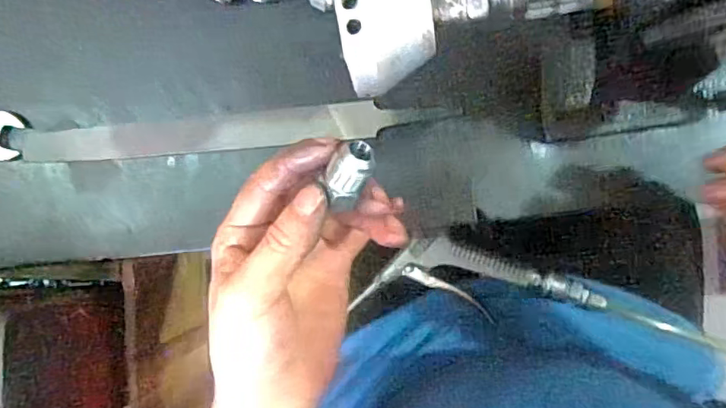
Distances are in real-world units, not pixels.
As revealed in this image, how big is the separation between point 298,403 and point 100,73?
26.6cm

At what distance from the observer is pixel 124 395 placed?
17.50 inches

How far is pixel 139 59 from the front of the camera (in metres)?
0.375

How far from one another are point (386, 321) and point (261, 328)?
0.261 meters

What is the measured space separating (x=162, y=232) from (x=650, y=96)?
1.075 feet

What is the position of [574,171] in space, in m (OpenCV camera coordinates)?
(0.132, -0.020, 0.355)

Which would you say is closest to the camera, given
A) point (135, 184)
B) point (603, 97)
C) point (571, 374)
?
point (603, 97)

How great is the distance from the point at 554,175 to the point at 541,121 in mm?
36

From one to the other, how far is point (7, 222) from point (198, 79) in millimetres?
182

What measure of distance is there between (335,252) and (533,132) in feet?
0.495

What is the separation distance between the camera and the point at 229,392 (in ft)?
0.820

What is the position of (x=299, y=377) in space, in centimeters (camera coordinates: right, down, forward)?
(-3.0, 8.2, 25.9)

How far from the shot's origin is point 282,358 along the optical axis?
0.805ft

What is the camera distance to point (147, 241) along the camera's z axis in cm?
38.8

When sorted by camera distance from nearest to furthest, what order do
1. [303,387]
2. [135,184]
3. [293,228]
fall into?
[293,228]
[303,387]
[135,184]

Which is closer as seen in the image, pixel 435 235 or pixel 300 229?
pixel 300 229

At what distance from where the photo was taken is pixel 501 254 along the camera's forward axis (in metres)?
0.469

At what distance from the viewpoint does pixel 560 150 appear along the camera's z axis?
35.0 cm

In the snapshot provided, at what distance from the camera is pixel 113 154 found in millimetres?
378

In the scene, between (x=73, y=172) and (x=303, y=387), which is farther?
(x=73, y=172)

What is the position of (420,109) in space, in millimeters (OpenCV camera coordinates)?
(36, -60, 358)

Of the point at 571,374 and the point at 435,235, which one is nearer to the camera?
the point at 571,374

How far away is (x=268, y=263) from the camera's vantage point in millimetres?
228
